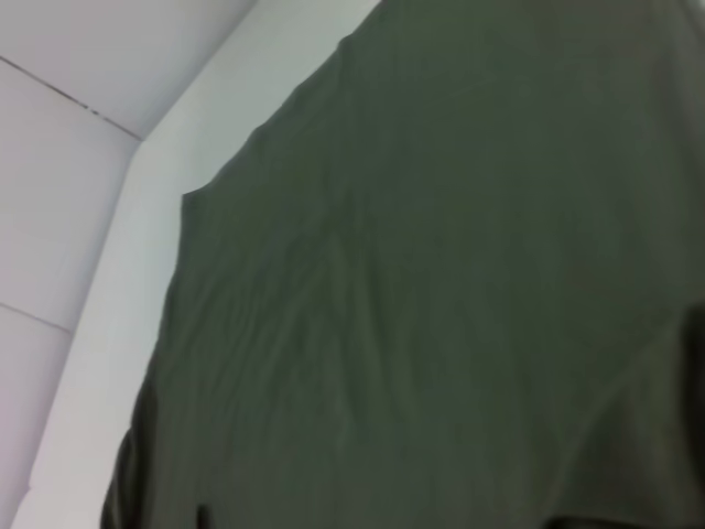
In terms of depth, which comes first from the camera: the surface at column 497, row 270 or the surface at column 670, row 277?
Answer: the surface at column 670, row 277
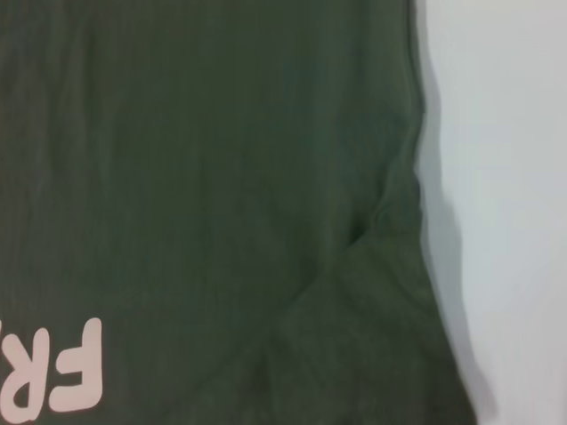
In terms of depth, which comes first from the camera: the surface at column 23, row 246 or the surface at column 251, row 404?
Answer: the surface at column 251, row 404
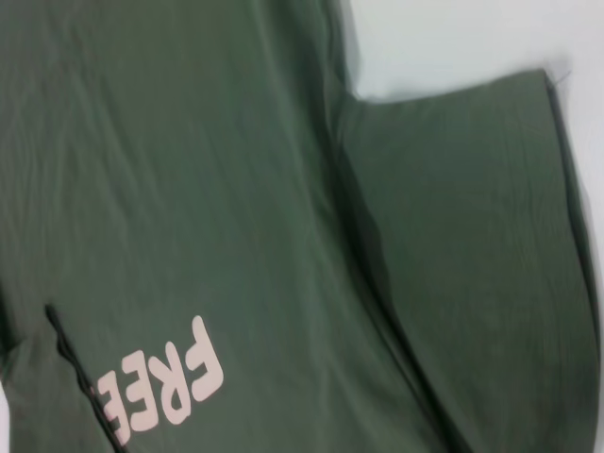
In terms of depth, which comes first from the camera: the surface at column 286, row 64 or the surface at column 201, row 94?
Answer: the surface at column 286, row 64
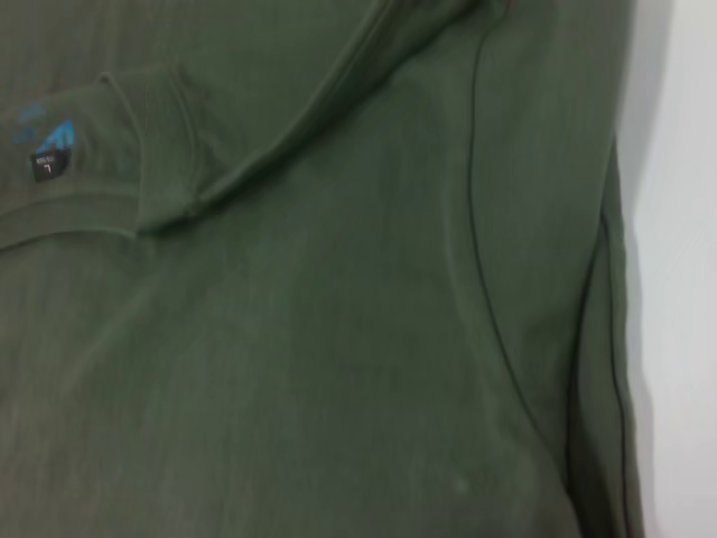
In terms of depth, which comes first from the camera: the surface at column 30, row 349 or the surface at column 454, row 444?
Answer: the surface at column 454, row 444
